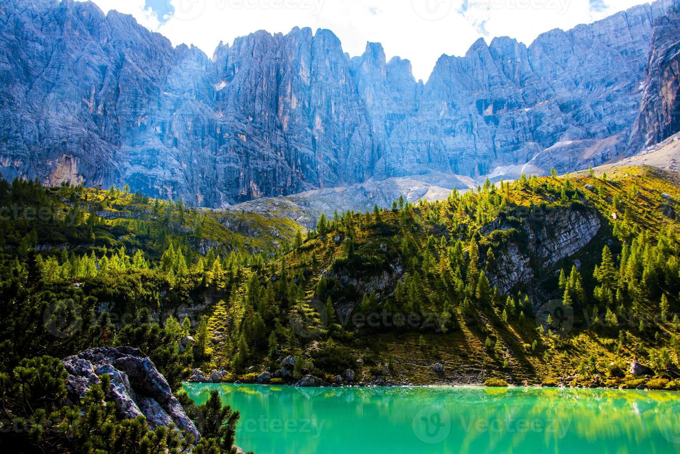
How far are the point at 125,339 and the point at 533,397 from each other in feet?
228

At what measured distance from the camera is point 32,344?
55.1 feet

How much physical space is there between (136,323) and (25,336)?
1413cm

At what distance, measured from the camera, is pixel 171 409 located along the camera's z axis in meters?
19.3

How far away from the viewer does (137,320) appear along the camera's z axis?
99.8ft

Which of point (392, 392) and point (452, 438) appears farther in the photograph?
point (392, 392)

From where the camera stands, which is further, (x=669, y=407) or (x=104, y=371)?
(x=669, y=407)

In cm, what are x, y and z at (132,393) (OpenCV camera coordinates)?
(-872, 700, 1755)

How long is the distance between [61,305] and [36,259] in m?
2.42

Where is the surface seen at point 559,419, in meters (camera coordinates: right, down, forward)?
(27.60, 24.28, 52.50)

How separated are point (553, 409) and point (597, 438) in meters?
17.7

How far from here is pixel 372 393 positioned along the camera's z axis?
76.2 meters

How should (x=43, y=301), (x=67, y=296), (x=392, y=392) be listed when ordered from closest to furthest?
1. (x=43, y=301)
2. (x=67, y=296)
3. (x=392, y=392)

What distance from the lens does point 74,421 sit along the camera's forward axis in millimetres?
11656

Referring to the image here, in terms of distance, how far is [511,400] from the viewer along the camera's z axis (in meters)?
68.3

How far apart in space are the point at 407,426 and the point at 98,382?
4219 centimetres

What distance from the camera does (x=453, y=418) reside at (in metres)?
53.6

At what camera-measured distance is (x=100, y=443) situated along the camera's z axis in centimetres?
1173

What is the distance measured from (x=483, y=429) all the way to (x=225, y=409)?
37.6m

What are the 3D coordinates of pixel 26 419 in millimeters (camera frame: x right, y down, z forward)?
(-8456, 5186, 11242)

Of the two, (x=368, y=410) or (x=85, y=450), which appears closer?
(x=85, y=450)

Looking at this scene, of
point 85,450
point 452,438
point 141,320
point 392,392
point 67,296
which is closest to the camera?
point 85,450

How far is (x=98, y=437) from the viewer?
38.7 ft
